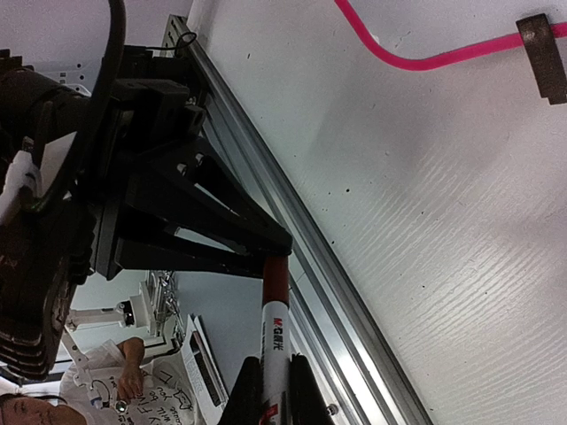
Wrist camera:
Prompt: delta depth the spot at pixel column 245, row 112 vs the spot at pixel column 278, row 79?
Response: 6.0 cm

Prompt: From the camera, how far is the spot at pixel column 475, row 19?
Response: 8.4 cm

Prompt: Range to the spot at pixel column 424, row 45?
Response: 10.7 cm

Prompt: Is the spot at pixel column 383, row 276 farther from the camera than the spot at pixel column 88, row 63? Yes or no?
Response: no

